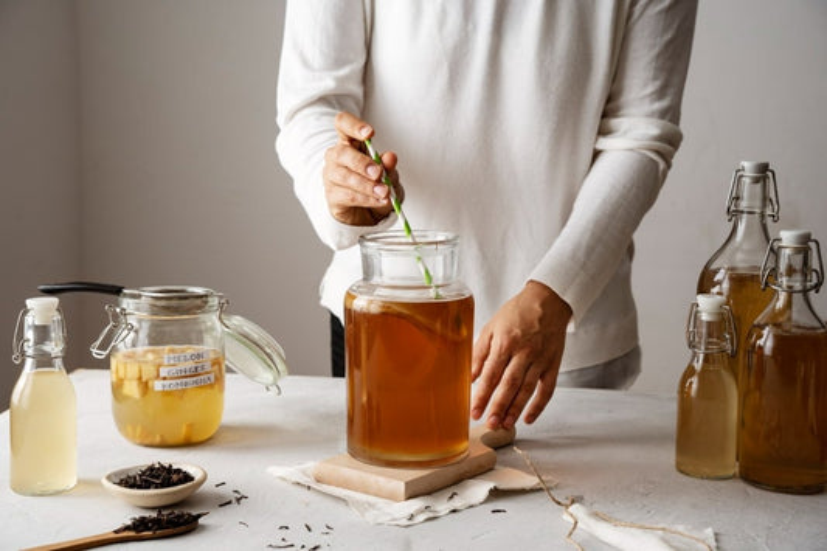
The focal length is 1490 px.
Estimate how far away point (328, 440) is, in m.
1.752
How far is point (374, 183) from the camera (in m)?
1.711
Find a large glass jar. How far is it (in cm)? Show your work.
Position in the image: (410, 353)
Edge pixels: (407, 464), (419, 232)
Size in the image = √((419 - 407)² + (464 - 232)²) = 232 px
True size ≈ 24.3 cm
Distance from the camera = focal length · true size / size in the image = 1490 · 24.3 / 232 = 156.1 cm
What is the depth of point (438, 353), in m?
1.547
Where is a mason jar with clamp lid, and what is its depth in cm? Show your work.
Position in the image: (179, 362)
Edge pixels: (112, 384), (267, 334)
Size in the image = √((267 - 112)² + (384 - 334)²) = 163 px
True size ≈ 18.5 cm
Distance from the camera = focal length · true size / size in the image = 1490 · 18.5 / 163 = 169.1 cm
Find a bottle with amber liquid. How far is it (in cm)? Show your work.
Position in the image: (743, 250)
Edge pixels: (736, 381), (754, 163)
Size in the image = √((754 - 736)² + (381 - 163)²) = 219 px
True size ≈ 24.7 cm
Distance from the camera = focal length · true size / size in the image = 1490 · 24.7 / 219 = 168.1 cm
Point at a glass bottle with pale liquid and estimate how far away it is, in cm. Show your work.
Position in the image: (785, 377)
Edge pixels: (782, 489), (795, 232)
Size in the image = √((795 - 782)² + (489 - 232)²) = 257 px
True size ≈ 26.5 cm
Distance from the camera = focal length · true size / size in the image = 1490 · 26.5 / 257 = 153.6 cm
